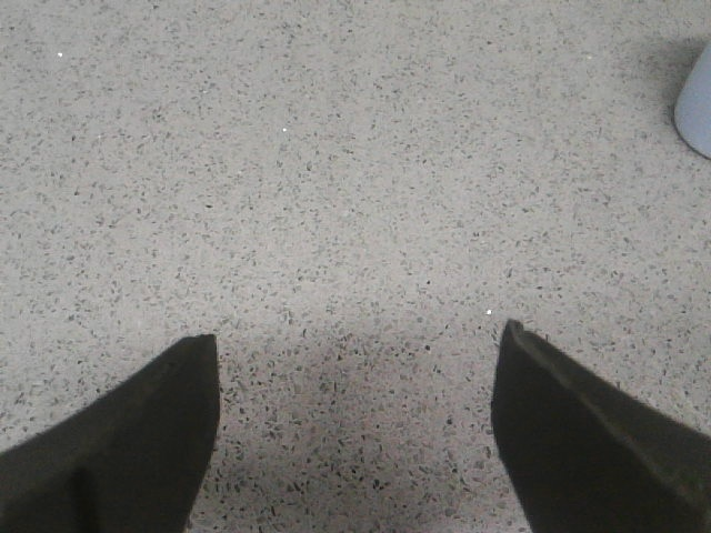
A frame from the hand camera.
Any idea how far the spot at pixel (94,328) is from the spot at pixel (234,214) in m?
~0.082m
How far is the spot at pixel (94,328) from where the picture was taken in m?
~0.245m
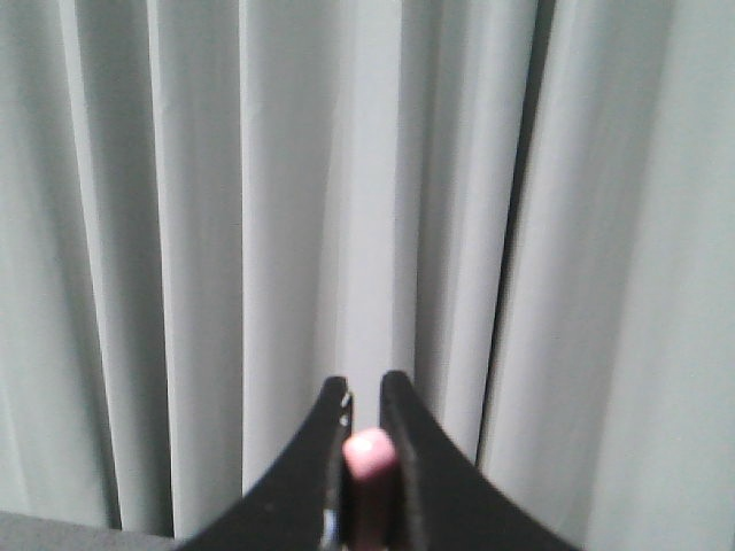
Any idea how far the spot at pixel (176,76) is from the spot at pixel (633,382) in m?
~0.515m
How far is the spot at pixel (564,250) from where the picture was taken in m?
~0.498m
